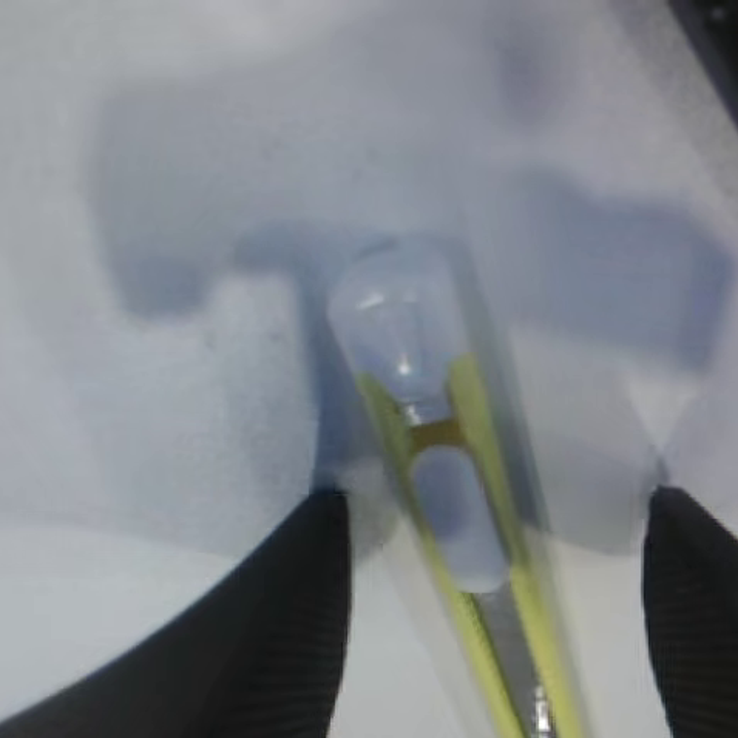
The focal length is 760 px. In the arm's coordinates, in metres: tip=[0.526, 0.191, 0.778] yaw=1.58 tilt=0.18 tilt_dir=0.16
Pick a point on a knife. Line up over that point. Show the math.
Knife: at (453, 527)
Going straight down, the gripper lands at: (496, 544)
Gap right in the picture ≈ -0.007 m
Gap up in the picture ≈ 0.011 m
Picture right, in the arm's axes = (cos(yaw), sin(yaw)) = (cos(1.58), sin(1.58)) = (-0.009, 1.000)
Picture up, in the arm's axes = (-sin(yaw), cos(yaw)) = (-1.000, -0.009)
Move = gap right · picture right + gap up · picture up = -0.007 · (-0.009, 1.000) + 0.011 · (-1.000, -0.009) = (-0.011, -0.007) m
New position = tip + move = (0.526, 0.191) + (-0.011, -0.007) = (0.515, 0.184) m
Distance to move = √((-0.011)² + (-0.007)²) = 0.013 m
Lined up to begin with (within 0.02 m)? 0.013 < 0.02, so yes
